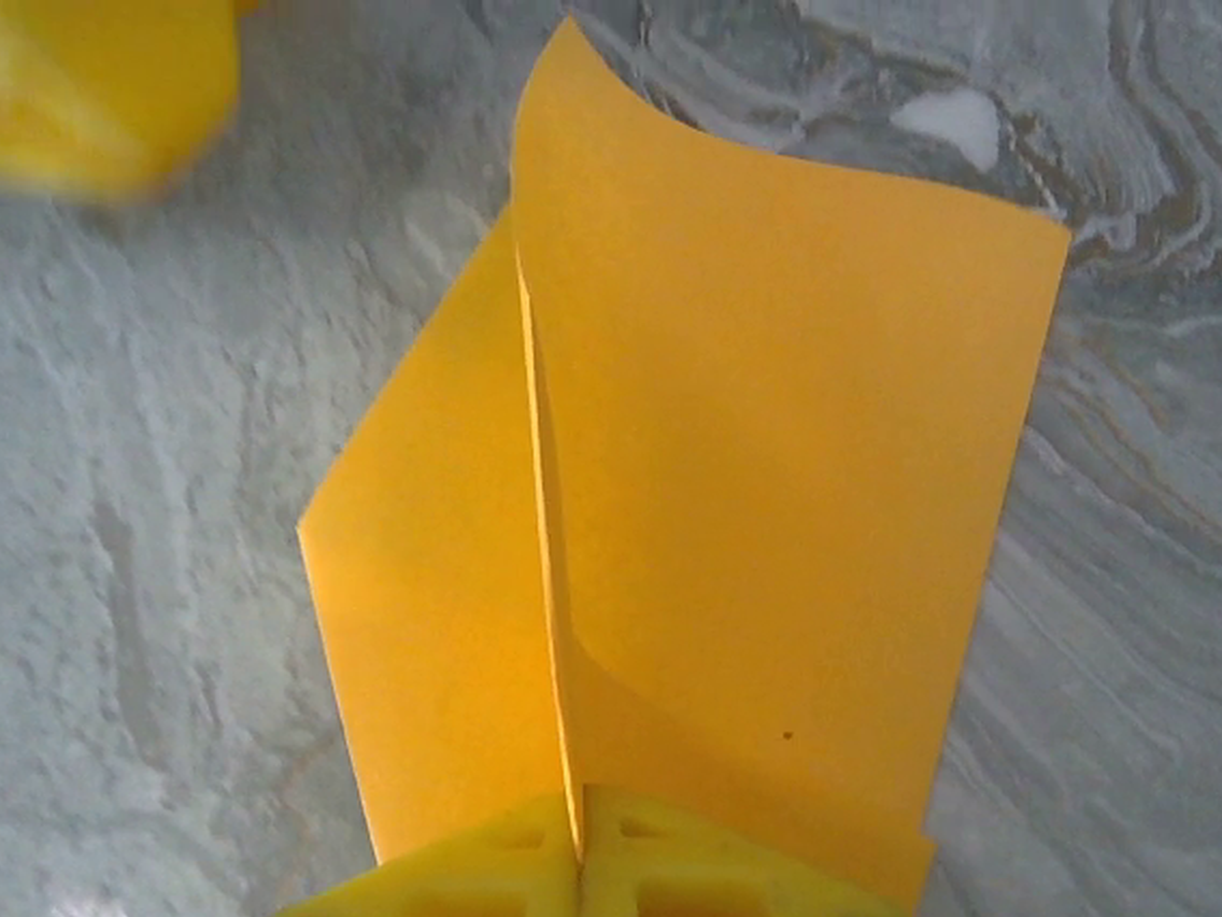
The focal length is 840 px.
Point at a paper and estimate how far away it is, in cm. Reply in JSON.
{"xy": [676, 560], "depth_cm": 12.0}
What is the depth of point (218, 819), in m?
0.113
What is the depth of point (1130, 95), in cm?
15.8
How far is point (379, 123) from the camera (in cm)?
17.1
